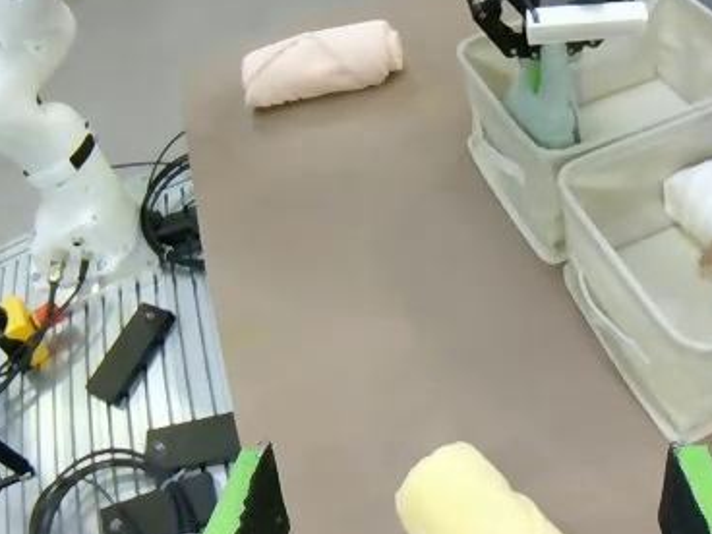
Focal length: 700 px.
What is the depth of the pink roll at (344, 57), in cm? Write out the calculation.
Physical size ≈ 22.0 cm
Opposite edges: (241, 78), (401, 47)
Size in pixels = √((401 − 241)² + (78 − 47)²) = 163 px
Depth = focal length × physical size / size in pixels = 700 × 22.0 / 163 = 94.5 cm
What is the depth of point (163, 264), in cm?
97.6
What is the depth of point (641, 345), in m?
0.53
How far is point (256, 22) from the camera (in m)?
2.81
